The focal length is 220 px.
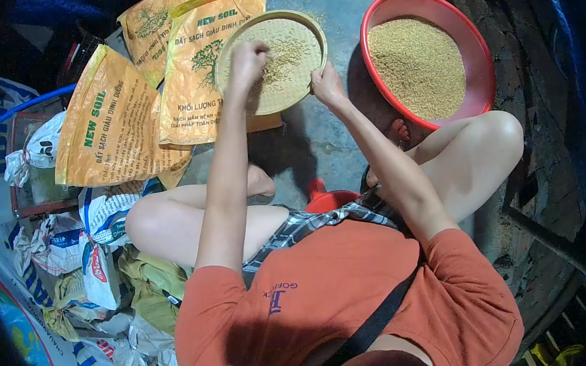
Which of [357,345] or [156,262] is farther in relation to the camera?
[156,262]

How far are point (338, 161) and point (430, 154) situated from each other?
32.7 centimetres

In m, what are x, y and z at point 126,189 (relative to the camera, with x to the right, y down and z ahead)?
(-0.563, 0.031, 0.575)

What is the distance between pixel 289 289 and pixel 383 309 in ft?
0.354

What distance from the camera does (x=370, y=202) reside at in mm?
411

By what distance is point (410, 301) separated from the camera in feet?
0.566

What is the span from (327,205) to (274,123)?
0.293m

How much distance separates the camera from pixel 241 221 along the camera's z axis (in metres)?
0.342

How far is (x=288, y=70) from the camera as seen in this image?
41.9cm

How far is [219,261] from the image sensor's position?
254 mm

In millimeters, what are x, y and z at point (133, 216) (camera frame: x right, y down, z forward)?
(-263, 59, 284)

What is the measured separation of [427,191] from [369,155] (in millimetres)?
113

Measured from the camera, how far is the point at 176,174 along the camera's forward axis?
26.96 inches

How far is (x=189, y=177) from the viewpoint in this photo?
0.725 meters

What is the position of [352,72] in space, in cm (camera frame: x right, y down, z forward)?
(18.8, -34.9, 60.5)

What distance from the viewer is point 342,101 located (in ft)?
1.127

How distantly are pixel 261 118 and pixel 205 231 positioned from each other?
42.9cm

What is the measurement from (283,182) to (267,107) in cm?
28.4

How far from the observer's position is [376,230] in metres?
0.333
